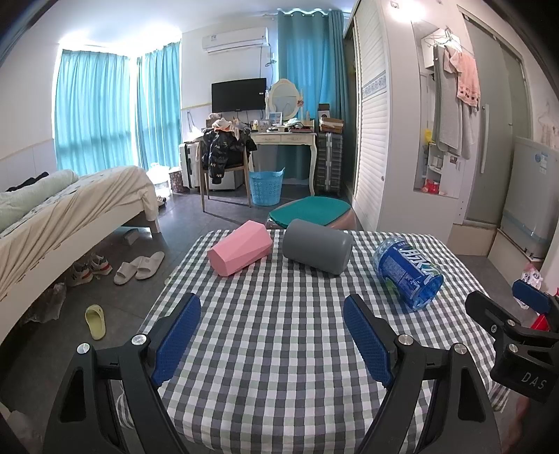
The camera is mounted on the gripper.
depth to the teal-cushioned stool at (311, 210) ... 71 centimetres
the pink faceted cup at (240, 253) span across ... 6 centimetres
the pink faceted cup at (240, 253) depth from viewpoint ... 33 centimetres
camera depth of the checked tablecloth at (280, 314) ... 27 centimetres
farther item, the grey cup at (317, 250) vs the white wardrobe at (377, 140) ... the white wardrobe
